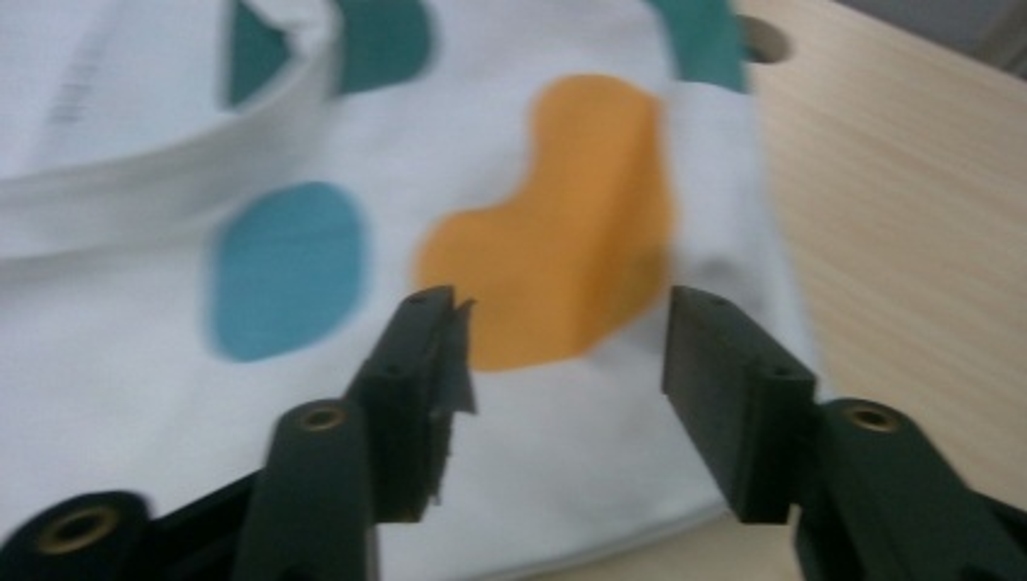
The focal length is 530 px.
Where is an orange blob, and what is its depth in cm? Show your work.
Pixel: (558, 243)
Opposite edges: (513, 192), (653, 304)
Size in the image = sqrt((653 - 513)^2 + (304 - 192)^2) = 179 px
True size: about 6.8 cm
Distance = focal length * true size / size in the image = 530 * 6.8 / 179 = 20.1 cm
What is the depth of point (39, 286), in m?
0.177
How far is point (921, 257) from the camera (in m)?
0.237
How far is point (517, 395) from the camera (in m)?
0.178
